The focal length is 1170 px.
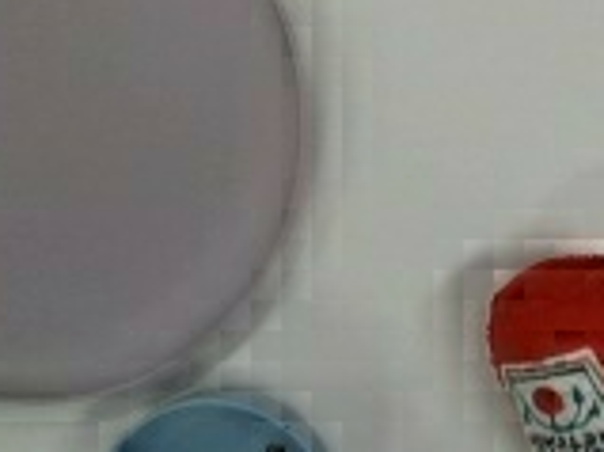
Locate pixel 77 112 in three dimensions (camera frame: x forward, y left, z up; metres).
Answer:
(0.481, 0.091, 0.046)

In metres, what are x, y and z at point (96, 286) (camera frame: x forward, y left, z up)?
(0.485, 0.084, -0.025)

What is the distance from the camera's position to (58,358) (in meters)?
0.478

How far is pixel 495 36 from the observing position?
1.658ft

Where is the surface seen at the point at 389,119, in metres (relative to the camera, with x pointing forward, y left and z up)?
(0.501, -0.037, 0.045)

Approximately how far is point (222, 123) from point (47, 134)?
0.071 meters

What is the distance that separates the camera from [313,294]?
1.633 ft

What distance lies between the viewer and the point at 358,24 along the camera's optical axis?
0.501 meters

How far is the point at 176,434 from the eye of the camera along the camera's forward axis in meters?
0.487

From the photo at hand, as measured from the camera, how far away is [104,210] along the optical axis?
1.590ft

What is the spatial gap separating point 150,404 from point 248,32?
161 mm

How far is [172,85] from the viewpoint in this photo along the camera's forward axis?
1.587 feet

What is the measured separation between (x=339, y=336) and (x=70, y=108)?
0.478 ft

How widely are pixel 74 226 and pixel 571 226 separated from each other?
211mm

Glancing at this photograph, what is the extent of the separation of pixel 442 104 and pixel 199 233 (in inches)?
4.63

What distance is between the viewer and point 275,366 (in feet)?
1.633

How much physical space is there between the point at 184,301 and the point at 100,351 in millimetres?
40

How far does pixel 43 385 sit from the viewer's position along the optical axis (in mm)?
476
